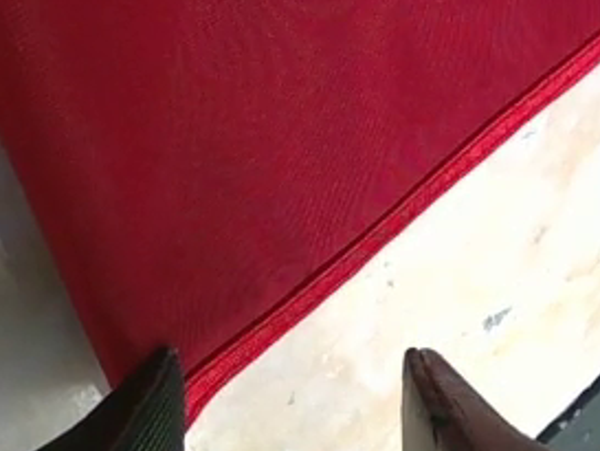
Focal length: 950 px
[INFO] the surface at x=227, y=445 depth from viewpoint: 18 cm
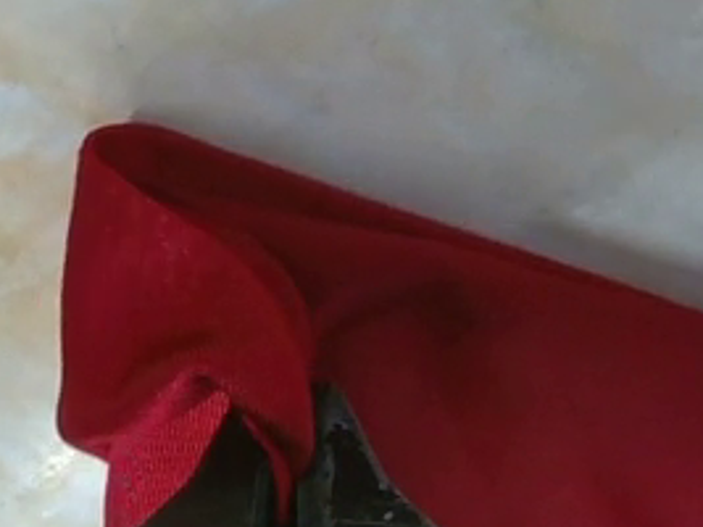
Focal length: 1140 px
[INFO] the surface at x=201, y=277 depth from viewpoint: 14 cm
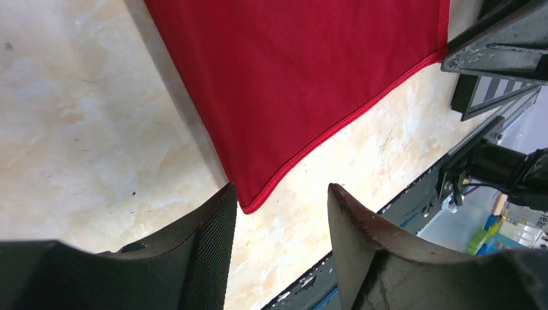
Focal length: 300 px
[INFO] the surface at x=238, y=256 depth from viewpoint: 22 cm
